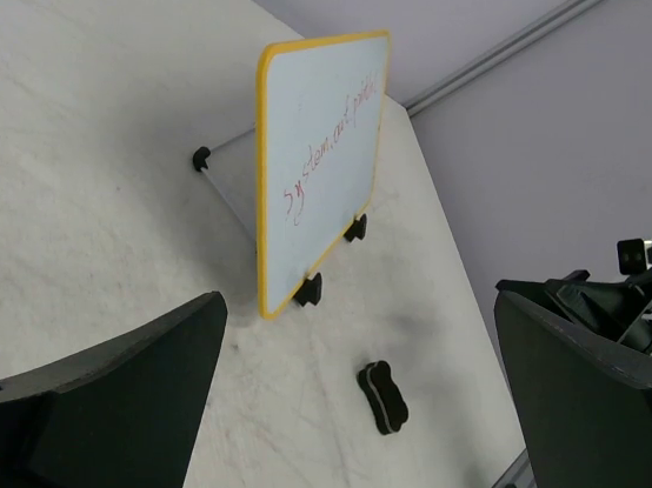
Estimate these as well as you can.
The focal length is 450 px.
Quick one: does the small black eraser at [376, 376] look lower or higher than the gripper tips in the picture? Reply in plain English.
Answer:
In the picture, the small black eraser at [376, 376] appears lower than the gripper tips.
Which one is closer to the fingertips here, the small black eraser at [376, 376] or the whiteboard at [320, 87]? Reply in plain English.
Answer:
The whiteboard is nearest.
